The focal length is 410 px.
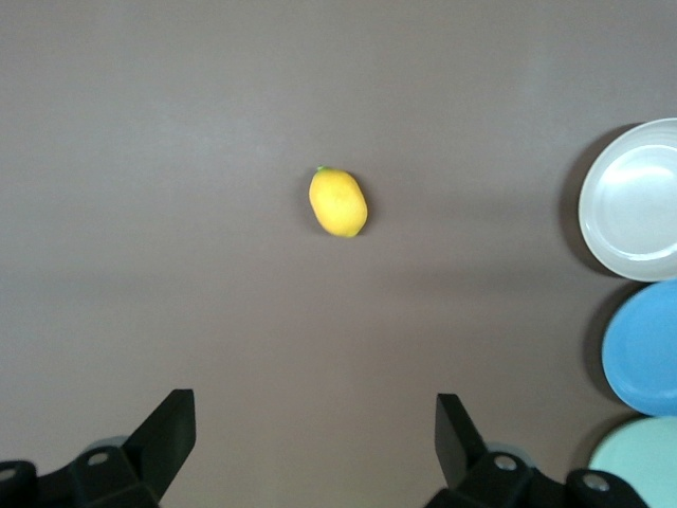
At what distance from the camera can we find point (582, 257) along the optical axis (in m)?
0.534

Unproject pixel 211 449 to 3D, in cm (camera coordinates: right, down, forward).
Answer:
(-19.3, 28.2, 60.2)

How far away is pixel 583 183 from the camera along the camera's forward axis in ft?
1.690

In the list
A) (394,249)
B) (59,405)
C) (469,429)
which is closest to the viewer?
(469,429)

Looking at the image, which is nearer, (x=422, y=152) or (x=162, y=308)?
(x=422, y=152)

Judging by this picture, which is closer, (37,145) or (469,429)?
(469,429)

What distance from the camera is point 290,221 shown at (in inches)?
21.06

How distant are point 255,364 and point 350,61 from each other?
0.416 metres

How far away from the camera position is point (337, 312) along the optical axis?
0.557 m

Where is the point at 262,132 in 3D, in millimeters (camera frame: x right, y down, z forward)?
(-99, -158, 513)

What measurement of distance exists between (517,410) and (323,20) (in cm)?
57.7

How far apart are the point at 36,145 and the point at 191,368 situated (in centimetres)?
35.5

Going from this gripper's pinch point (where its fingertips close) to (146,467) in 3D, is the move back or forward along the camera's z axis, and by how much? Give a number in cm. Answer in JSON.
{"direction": "back", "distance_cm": 4.8}

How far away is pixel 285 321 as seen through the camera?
56.1cm

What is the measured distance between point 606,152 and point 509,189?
4.57 inches

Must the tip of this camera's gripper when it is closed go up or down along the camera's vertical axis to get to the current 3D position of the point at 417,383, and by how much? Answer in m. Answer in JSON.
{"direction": "down", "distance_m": 0.113}

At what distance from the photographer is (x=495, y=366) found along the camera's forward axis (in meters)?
0.568

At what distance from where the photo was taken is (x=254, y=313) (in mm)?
560

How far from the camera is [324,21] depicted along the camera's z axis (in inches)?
19.11

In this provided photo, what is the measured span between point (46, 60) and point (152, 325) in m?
0.357

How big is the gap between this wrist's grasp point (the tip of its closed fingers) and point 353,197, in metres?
0.343

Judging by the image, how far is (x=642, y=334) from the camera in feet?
1.795

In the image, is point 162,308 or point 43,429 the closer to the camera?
point 162,308

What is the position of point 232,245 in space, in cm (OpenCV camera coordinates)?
(-14.5, -1.8, 54.2)

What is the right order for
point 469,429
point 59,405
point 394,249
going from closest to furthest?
1. point 469,429
2. point 394,249
3. point 59,405

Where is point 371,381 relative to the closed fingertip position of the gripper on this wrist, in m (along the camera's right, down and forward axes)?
(0.052, 0.110, 0.411)

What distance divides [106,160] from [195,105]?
13.7 centimetres
